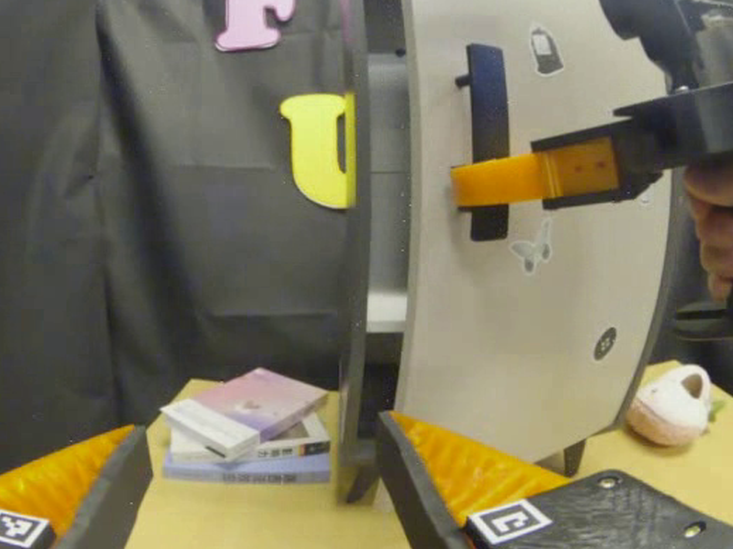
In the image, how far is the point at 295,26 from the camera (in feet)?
3.338

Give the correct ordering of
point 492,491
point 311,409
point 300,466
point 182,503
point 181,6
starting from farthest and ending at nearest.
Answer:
point 181,6 → point 311,409 → point 300,466 → point 182,503 → point 492,491

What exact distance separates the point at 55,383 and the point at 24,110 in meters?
0.750

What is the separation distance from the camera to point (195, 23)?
98.9cm

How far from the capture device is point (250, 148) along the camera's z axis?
41.12 inches

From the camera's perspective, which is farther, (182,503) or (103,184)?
(103,184)

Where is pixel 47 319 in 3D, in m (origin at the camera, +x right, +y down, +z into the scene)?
(-0.710, 0.154, 0.847)

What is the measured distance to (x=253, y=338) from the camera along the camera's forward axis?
109.9 centimetres

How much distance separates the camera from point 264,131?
3.440ft

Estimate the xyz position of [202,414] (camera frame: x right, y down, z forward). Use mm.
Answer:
(-259, 282, 706)

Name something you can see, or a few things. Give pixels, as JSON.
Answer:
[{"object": "flat pale-grey cabinet door", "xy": [516, 143]}]

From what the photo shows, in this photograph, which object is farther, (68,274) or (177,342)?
(177,342)

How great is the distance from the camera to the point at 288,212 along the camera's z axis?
1068 millimetres

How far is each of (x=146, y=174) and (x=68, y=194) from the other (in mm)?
208

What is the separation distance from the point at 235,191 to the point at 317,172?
0.682ft

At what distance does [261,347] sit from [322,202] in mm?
439

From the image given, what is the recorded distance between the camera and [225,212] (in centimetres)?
104.3

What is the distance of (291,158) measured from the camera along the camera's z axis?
106.0 centimetres
